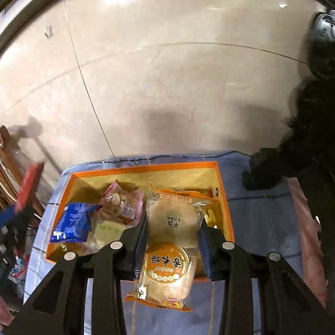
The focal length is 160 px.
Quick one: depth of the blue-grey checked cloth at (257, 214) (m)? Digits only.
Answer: 0.346
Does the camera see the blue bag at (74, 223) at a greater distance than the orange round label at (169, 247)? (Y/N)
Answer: Y.
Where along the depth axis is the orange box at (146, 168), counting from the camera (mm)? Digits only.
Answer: 343
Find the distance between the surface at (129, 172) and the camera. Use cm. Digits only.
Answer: 35.1
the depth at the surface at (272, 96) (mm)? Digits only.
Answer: 282
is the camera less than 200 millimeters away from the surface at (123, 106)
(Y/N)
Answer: N.
